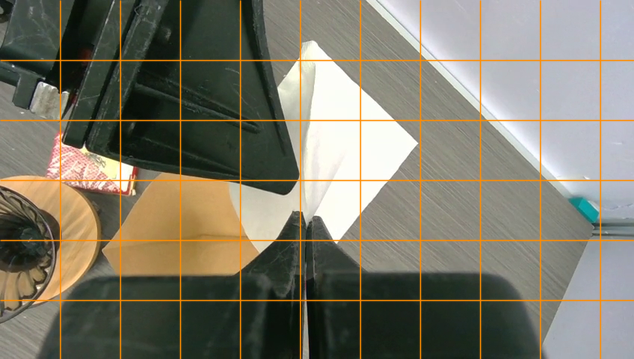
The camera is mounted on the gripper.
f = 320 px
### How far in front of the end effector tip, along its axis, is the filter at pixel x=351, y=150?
29mm.

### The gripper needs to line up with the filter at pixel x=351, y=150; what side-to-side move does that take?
Right: 22mm.

